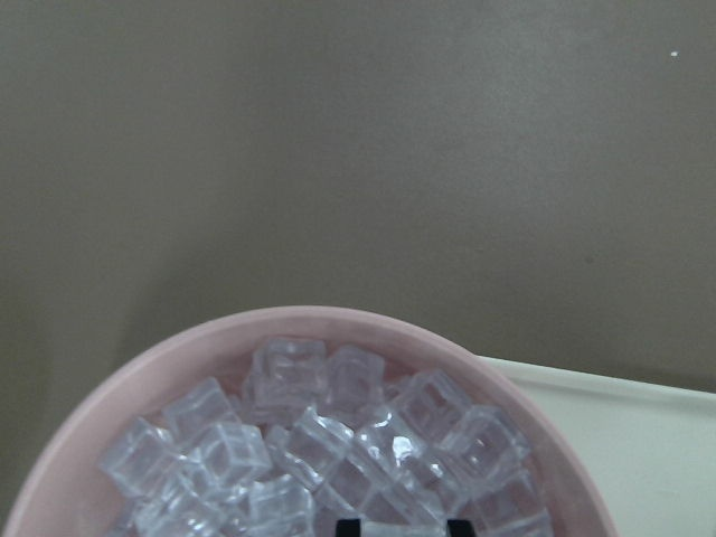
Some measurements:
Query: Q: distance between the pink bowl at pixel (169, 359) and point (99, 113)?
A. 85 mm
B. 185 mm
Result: B
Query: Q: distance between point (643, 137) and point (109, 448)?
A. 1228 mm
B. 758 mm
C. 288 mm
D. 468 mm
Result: C
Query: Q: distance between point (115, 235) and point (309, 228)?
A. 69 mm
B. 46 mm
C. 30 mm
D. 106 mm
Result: D
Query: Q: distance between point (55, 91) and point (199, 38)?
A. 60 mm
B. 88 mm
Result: B
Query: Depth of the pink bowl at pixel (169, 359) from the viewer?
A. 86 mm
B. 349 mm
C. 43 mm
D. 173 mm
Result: D
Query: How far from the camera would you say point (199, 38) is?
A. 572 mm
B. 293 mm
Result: B
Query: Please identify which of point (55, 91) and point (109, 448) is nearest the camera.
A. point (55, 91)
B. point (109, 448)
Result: B
